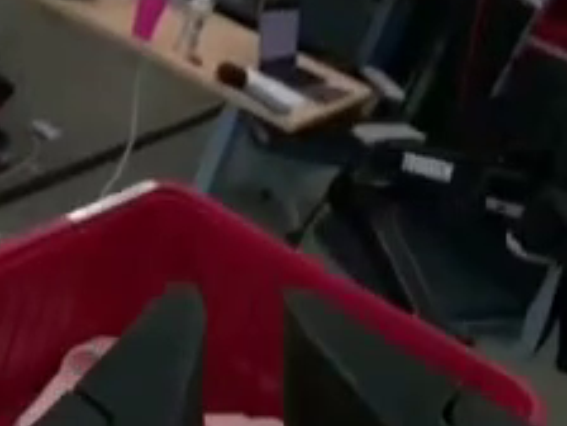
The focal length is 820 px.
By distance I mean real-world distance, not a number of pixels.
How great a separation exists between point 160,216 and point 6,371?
0.231 metres

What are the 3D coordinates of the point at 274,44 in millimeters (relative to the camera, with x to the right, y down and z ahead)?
(-37, -521, 2548)

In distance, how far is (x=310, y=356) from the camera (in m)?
0.090

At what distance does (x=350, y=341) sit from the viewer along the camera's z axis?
9.0 cm

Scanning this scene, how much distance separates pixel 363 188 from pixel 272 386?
0.939 ft

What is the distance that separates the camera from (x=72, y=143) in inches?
131.31

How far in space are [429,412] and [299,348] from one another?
0.079 ft

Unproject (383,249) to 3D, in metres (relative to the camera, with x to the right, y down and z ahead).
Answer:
(0.114, 0.043, 1.006)

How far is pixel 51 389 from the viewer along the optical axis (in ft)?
2.574

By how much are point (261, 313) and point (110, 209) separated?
19.8cm

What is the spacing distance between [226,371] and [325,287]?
0.499 ft

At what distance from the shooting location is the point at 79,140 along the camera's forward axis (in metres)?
3.392

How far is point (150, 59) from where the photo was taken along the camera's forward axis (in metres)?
2.242

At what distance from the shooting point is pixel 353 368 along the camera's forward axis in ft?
0.270

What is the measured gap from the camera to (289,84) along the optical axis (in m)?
2.453

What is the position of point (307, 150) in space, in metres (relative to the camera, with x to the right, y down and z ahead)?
(0.057, -0.174, 2.319)

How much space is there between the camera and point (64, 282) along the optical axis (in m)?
0.745
